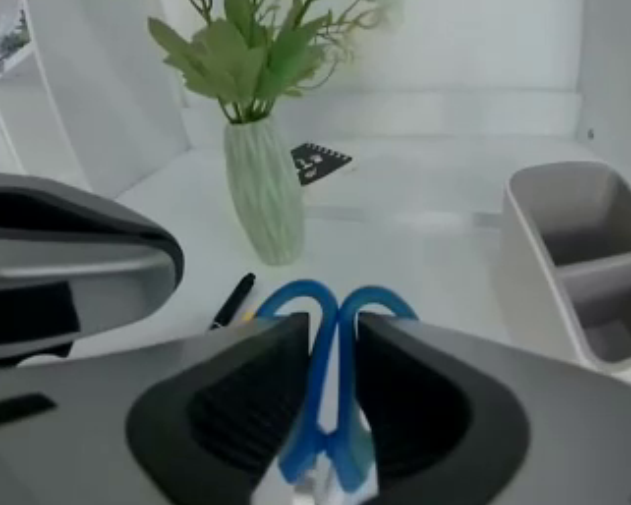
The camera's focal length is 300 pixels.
[request] the camera and the surface at (x=350, y=79) more than 30 in apart? Write 1 for yes and 0 for no.
[reply] 0
[request] the camera and the surface at (x=462, y=321) more than 5.5 in apart? Write 1 for yes and 0 for no.
[reply] 1
[request] the camera and the surface at (x=317, y=177) more than 5.5 in apart? Write 1 for yes and 0 for no.
[reply] 1
[request] the camera and the surface at (x=362, y=169) more than 9 in apart? Write 1 for yes and 0 for no.
[reply] 1
[request] the camera and the surface at (x=498, y=309) more than 10 in apart? Write 1 for yes and 0 for no.
[reply] 0
